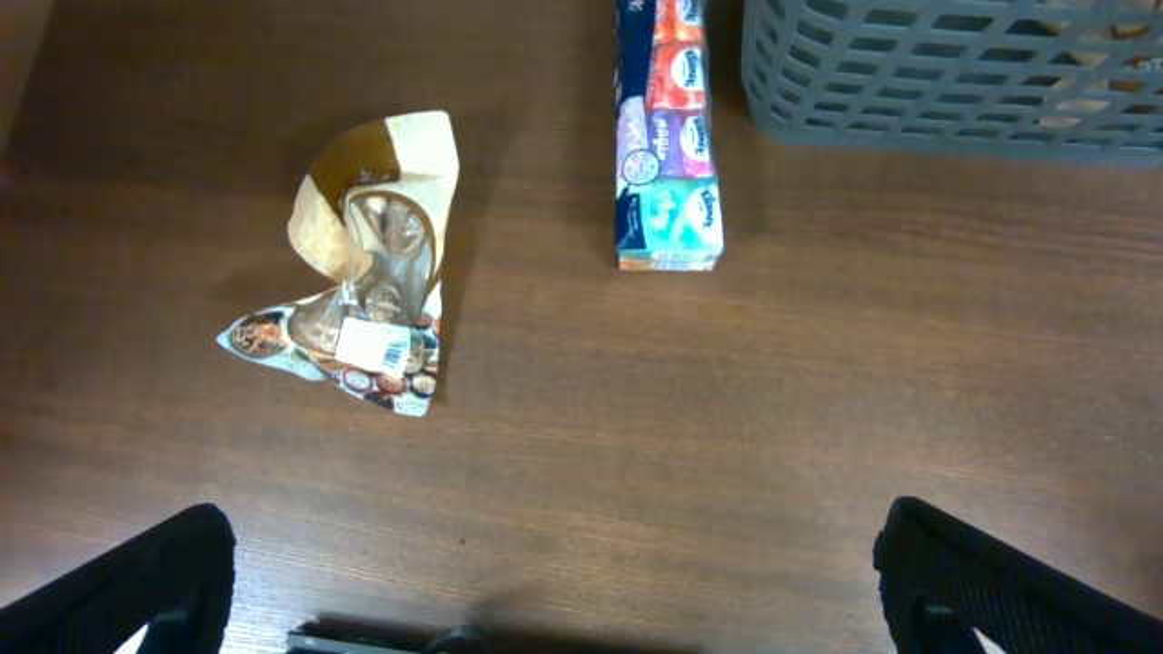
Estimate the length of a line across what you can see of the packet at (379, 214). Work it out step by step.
Actual size ~ 19.8 cm
Edge pixels: (320, 380), (415, 115)
Size in pixels = sqrt((415 - 320)**2 + (380 - 115)**2) = 282 px
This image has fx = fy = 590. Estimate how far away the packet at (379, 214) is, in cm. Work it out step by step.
Distance from the camera = focal length * actual size / size in pixels = 590 * 19.8 / 282 = 41.4 cm
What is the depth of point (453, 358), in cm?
44.6
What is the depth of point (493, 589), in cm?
40.8
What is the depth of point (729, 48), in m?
0.49
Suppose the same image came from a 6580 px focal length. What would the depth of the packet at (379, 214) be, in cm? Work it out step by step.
Distance from the camera = focal length * actual size / size in pixels = 6580 * 19.8 / 282 = 462.0 cm
